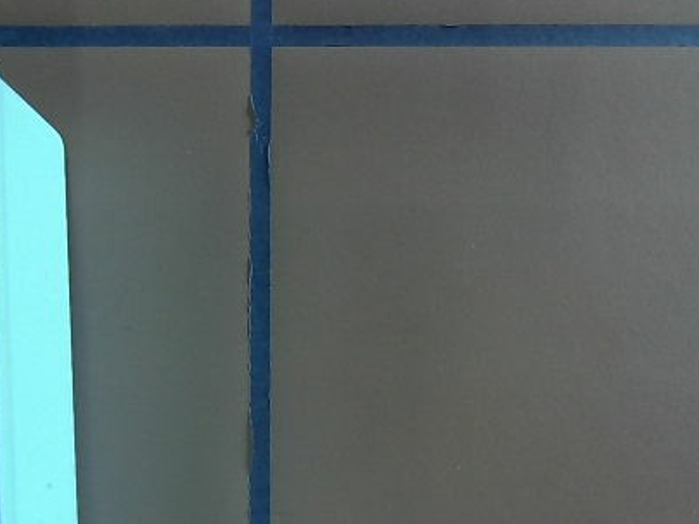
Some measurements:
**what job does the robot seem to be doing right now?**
no clear task is visible, it's just looking at a mostly empty taped surface.

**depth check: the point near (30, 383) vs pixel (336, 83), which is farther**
pixel (336, 83)

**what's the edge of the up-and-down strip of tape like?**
a bit frayed and torn

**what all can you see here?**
a plain grey-brown surface, two crossing strips of dark blue tape, and part of a bright cyan object at the left edge.

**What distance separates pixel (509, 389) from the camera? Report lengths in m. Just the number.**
0.376

